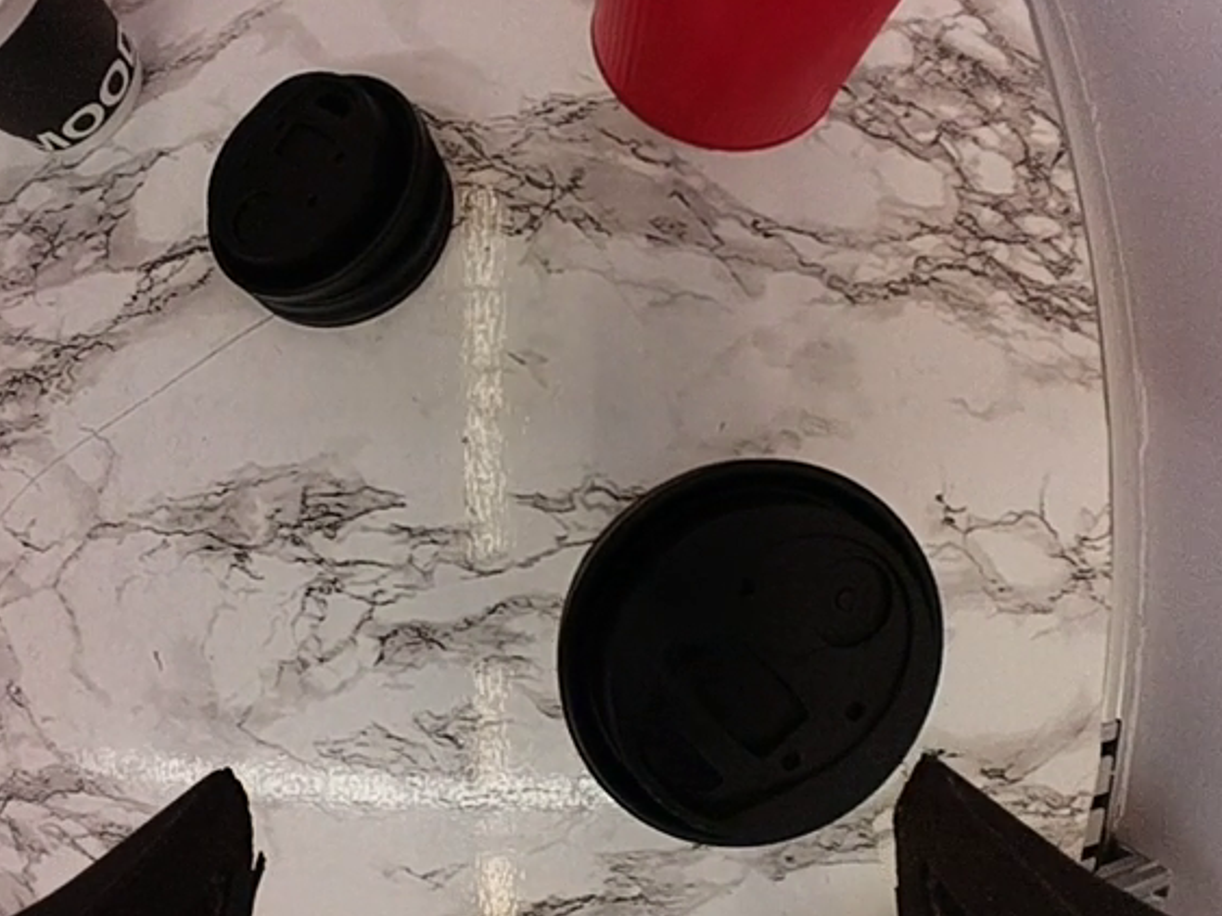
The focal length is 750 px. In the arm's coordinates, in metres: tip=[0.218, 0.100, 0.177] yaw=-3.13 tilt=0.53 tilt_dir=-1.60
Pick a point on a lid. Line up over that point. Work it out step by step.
Lid: at (752, 637)
Where the gripper would land: (567, 715)
Offset right in the image ≈ 0.036 m
Offset up in the image ≈ 0.018 m
Image right, in the arm's axes = (cos(yaw), sin(yaw)) = (cos(-3.13), sin(-3.13)) = (-1.000, -0.012)
Image up, in the arm's axes = (-sin(yaw), cos(yaw)) = (0.012, -1.000)
Move = offset right × image right + offset up × image up = 0.036 × (-1.000, -0.012) + 0.018 × (0.012, -1.000) = (-0.036, -0.018) m
Target = tip + move = (0.218, 0.100) + (-0.036, -0.018) = (0.182, 0.082) m
Distance to move = √((-0.036)² + (-0.018)²) = 0.040 m
Lined up before moving (within 0.02 m)? 0.040 ≥ 0.02, so no
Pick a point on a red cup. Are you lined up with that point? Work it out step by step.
Red cup: at (728, 33)
Where the gripper would land: (567, 715)
Offset right in the image ≈ 0.051 m
Offset up in the image ≈ 0.183 m
Image right, in the arm's axes = (cos(yaw), sin(yaw)) = (cos(-3.13), sin(-3.13)) = (-1.000, -0.012)
Image up, in the arm's axes = (-sin(yaw), cos(yaw)) = (0.012, -1.000)
Move = offset right × image right + offset up × image up = 0.051 × (-1.000, -0.012) + 0.183 × (0.012, -1.000) = (-0.049, -0.184) m
Target = tip + move = (0.218, 0.100) + (-0.049, -0.184) = (0.169, -0.084) m
Distance to move = √((-0.049)² + (-0.184)²) = 0.190 m
Lined up (within 0.02 m)? 0.190 ≥ 0.02, so no
